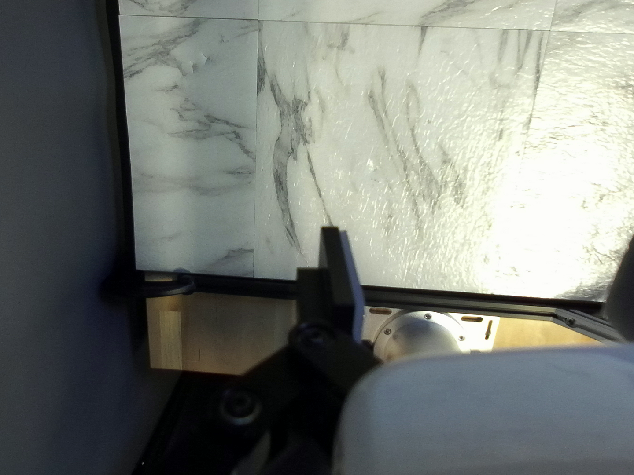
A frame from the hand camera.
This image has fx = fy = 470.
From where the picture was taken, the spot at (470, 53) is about 0.53 m away.
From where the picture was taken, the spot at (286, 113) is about 0.55 m away.
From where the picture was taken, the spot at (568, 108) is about 0.55 m away.
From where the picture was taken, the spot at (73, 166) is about 0.49 m away.
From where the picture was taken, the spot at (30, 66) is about 0.41 m away.
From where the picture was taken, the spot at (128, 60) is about 0.53 m away.
